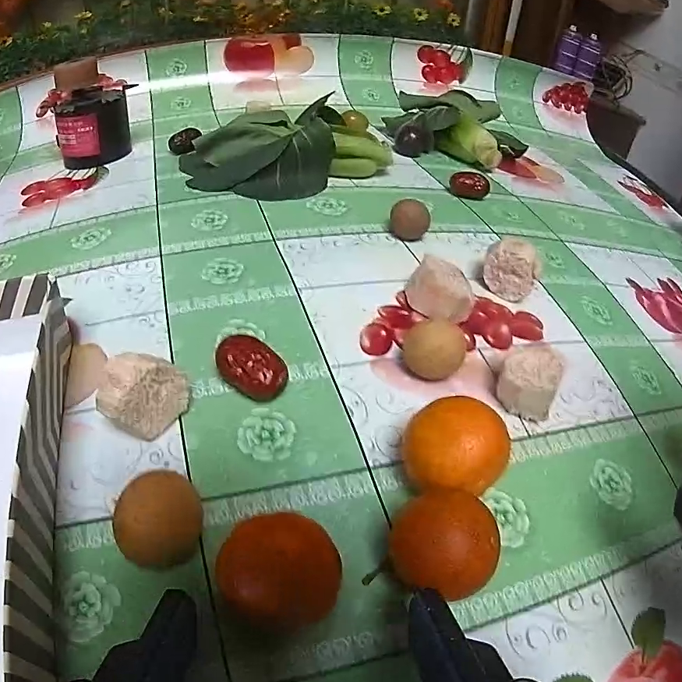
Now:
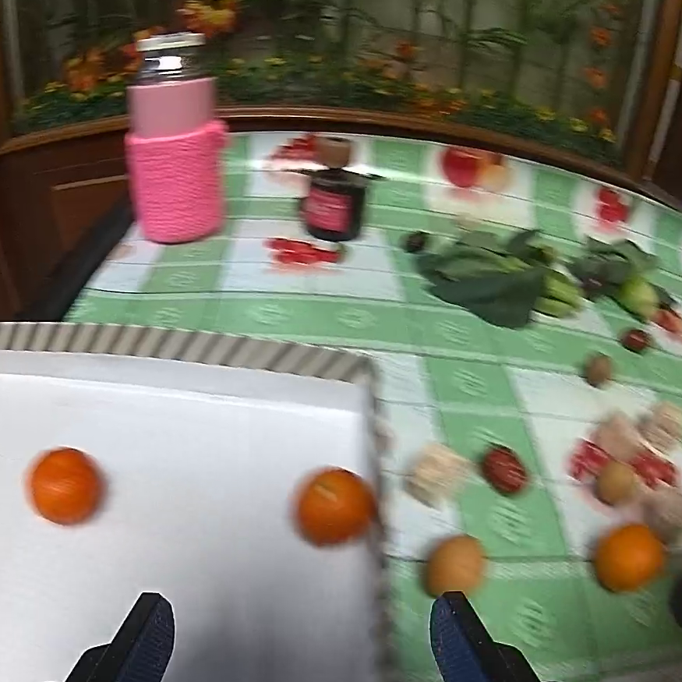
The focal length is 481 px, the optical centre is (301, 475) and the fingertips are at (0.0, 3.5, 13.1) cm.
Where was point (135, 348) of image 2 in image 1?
out of view
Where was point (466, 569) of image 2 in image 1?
[143, 521]
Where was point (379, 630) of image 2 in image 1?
[10, 633]
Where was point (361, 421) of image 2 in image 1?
[38, 358]
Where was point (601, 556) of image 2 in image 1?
[412, 454]
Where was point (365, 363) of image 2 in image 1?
[53, 287]
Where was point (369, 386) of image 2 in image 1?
[55, 313]
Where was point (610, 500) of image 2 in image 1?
[427, 373]
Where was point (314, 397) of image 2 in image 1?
[0, 344]
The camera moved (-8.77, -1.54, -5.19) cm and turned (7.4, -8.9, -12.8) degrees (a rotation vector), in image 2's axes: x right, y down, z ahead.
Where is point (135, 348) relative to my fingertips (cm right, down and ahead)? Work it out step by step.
Same point in image 1: out of view, so can't triangulate
Depth by eye ≈ 23.1 cm
Right of the camera ≈ -8.5 cm
Down from the camera ≈ -6.5 cm
From the fingertips = (right, down, depth) − fingertips = (-8.5, -6.5, 23.1) − (0.0, 3.5, 13.1) = (-8.5, -10.0, 10.0) cm
Is that point where the fingertips would close? no
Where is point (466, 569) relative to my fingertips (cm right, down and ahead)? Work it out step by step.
Same point in image 1: (143, 521)
Lens distortion: small
Corrected for the turn = (143, 521) rotated by (-7.4, 8.9, 12.8) degrees = (207, 554)
Disparity in x = 207 − 466 = -259 px
Pixels from centre = 207 − 301 = -94 px
Depth = (focal length × move right − pixels from centre × move ahead) ÷ disparity = (481 × (-8.77) − (-94) × (-5.19)) ÷ (-259) = (-4218.37 − 487.86) ÷ (-259) = -4706.23 ÷ (-259) = 18.2 cm
Right of the camera ≈ 6.6 cm
Down from the camera ≈ 3.8 cm
From the fingertips = (right, down, depth) − fingertips = (6.6, 3.8, 18.2) − (0.0, 3.5, 13.1) = (6.6, 0.3, 5.1) cm
Is that point where the fingertips would close? no
